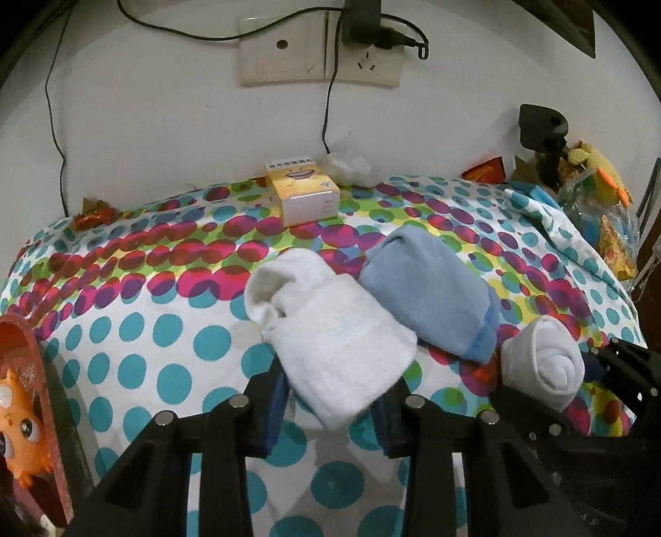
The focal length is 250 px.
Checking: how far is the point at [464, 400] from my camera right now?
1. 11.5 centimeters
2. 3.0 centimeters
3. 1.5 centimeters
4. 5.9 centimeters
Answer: 1
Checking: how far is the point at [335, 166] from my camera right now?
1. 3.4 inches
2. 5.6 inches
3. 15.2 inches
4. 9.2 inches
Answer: 4
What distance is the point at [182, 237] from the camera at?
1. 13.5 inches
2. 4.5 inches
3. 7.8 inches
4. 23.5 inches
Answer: 3
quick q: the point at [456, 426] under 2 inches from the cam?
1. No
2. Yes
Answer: 1
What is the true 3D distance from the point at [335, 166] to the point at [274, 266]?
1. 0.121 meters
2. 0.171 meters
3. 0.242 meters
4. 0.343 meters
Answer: 2
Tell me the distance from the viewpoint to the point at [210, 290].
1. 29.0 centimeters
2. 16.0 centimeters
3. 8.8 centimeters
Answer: 2
